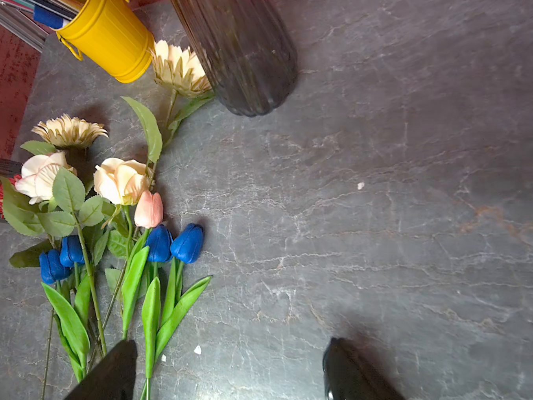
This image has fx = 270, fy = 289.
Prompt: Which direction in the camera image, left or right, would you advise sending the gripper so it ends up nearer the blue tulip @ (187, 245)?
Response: left

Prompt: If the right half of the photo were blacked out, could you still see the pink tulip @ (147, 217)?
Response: yes

